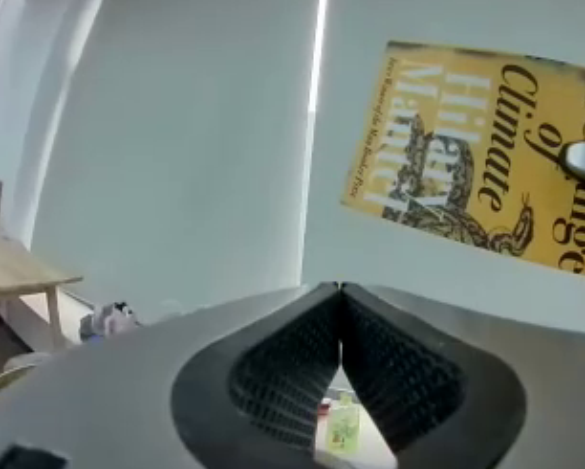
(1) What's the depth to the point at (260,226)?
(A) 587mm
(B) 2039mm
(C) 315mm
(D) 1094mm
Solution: D
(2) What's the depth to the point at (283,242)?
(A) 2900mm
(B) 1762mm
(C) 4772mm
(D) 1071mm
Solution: D
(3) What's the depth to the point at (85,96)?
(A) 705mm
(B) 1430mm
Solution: B
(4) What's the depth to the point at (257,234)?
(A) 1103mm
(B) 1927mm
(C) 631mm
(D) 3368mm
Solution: A
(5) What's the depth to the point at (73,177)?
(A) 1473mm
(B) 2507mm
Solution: A
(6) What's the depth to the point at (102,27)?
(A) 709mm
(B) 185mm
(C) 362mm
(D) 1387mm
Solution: D
